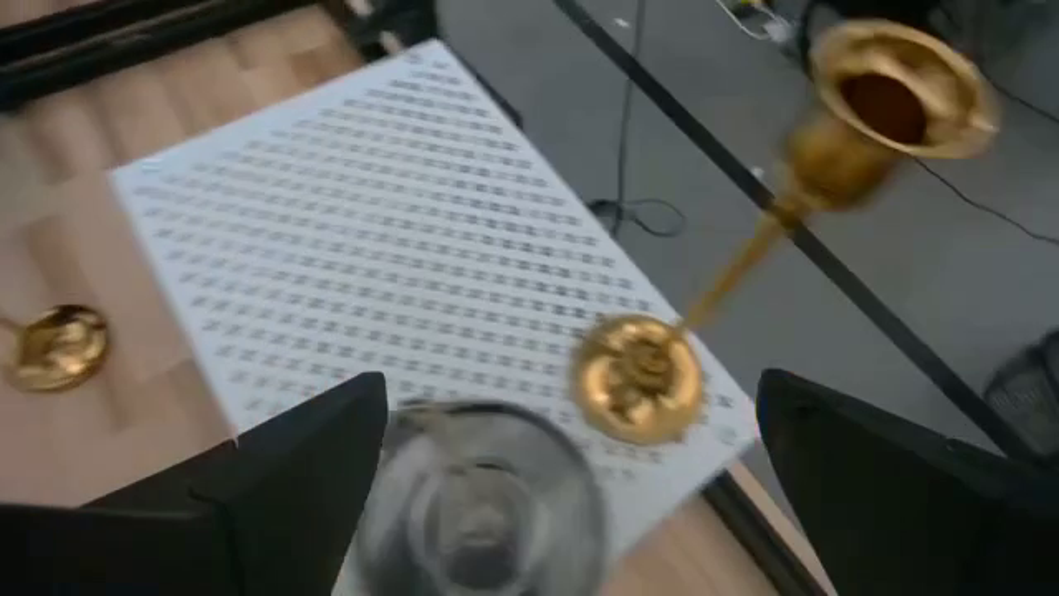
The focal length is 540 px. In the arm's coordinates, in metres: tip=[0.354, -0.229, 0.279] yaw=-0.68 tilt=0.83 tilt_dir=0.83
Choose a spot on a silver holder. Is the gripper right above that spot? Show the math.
Silver holder: at (480, 507)
Going straight down, the gripper lands at: (524, 495)
Error right in the image ≈ -0.019 m
Error up in the image ≈ -0.005 m
Image right, in the arm's axes = (cos(yaw), sin(yaw)) = (cos(-0.68), sin(-0.68)) = (0.778, -0.629)
Image up, in the arm's axes = (-sin(yaw), cos(yaw)) = (0.629, 0.778)
Move = error right × image right + error up × image up = -0.019 × (0.778, -0.629) + (-0.005) × (0.629, 0.778) = (-0.018, 0.008) m
New position = tip + move = (0.354, -0.229) + (-0.018, 0.008) = (0.336, -0.221) m
Length of the move = √((-0.018)² + 0.008²) = 0.01970 m
Lined up (within 0.02 m)? 0.01970 < 0.02, so yes
